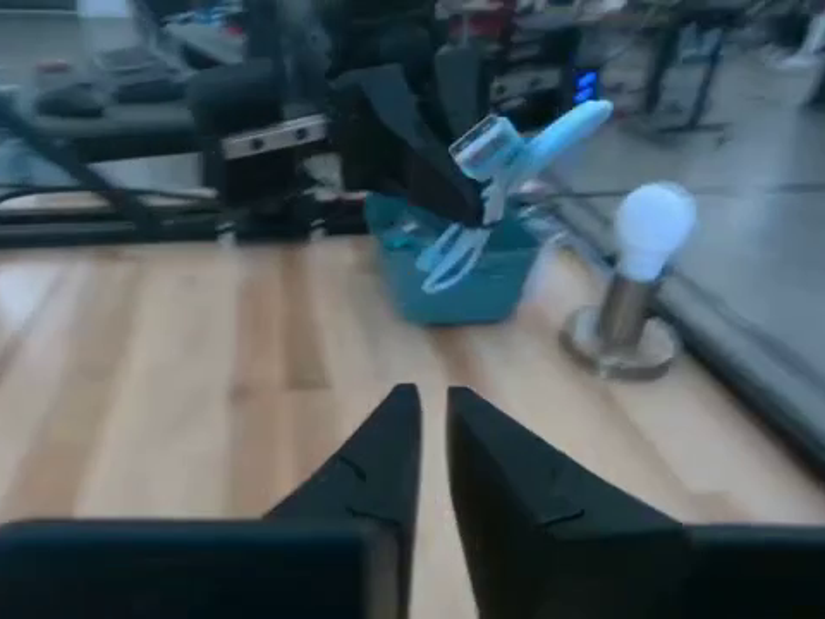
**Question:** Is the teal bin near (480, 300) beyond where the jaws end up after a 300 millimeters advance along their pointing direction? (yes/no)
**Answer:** yes

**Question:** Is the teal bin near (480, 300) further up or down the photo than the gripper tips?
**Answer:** up

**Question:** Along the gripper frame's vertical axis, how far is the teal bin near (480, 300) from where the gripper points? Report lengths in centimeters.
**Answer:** down 11.3

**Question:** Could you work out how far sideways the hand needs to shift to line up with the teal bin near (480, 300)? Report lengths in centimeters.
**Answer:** right 7.9

